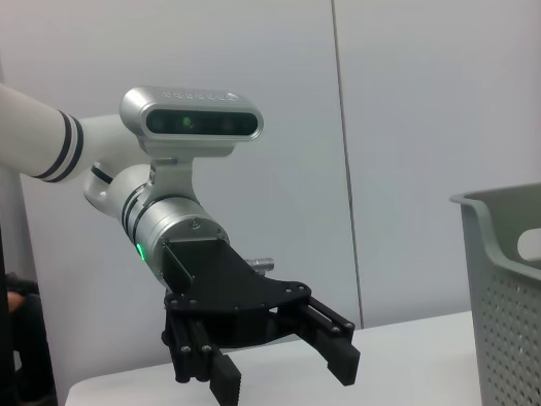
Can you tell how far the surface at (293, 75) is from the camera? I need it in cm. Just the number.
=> 78.8
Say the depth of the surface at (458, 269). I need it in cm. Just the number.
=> 85.0
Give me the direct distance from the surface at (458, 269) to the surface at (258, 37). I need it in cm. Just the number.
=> 40.6
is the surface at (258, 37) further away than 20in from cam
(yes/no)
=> yes
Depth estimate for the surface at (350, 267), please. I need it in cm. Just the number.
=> 82.5
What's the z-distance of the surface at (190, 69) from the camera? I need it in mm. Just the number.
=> 767
